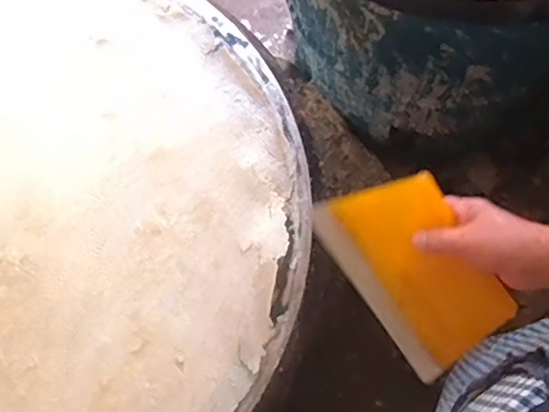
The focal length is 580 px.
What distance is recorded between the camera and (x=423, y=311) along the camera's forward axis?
0.54 metres

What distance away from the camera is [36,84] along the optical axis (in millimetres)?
637

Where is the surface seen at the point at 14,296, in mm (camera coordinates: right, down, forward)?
(-246, 86, 581)

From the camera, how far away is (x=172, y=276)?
22.73 inches

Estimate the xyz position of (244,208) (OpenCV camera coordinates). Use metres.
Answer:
(-0.030, 0.002, 0.588)

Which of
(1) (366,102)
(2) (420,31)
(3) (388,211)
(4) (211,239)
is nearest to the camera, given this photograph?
(3) (388,211)

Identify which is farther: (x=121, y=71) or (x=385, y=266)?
(x=121, y=71)

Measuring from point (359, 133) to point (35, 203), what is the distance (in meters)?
0.76

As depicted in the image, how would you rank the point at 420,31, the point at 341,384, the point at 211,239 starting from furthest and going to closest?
the point at 341,384 > the point at 420,31 > the point at 211,239

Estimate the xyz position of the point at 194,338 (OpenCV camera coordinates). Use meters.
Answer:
(-0.075, 0.126, 0.566)

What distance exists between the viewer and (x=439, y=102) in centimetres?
95.7

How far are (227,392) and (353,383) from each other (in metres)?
0.71

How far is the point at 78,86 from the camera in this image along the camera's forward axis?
636mm

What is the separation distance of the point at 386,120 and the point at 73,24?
0.61 m

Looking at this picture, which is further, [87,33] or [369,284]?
[87,33]

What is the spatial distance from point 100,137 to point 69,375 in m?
0.24

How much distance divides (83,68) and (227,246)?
25.2cm

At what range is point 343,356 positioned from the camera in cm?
119.7

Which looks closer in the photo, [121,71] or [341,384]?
[121,71]

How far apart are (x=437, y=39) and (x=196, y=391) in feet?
1.80

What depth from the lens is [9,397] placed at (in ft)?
1.85

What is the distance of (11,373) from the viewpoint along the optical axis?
0.57 meters

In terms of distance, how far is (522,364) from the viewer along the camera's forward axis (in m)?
0.41
